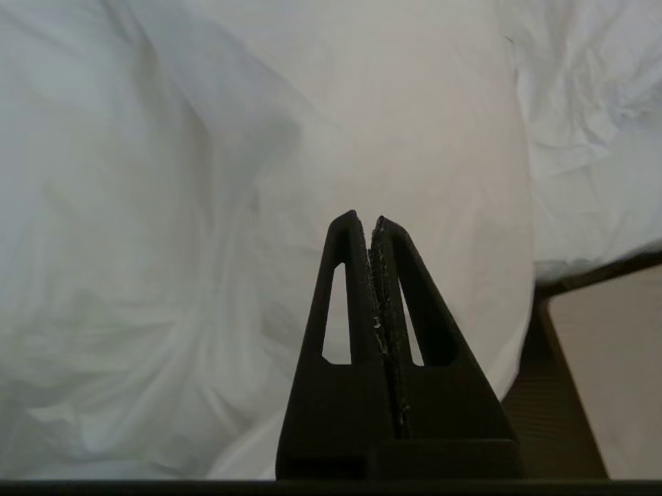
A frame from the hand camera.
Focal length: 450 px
is pixel [103, 94] nearer to camera compared to pixel [600, 313]
Write 1 for yes and 0 for no.
1
Depth of pixel [636, 457] from the viewer? Roughly is fine. Say it as you would aloud.
Twenty-one inches.
What's the camera depth reading for pixel [106, 147]? Roughly is fine. Say it as you would aloud.
Thirteen inches.
If I'm looking through this camera, how far away is pixel [556, 330]? Roughly is fine. Say it as you would aloud.
Twenty-two inches.
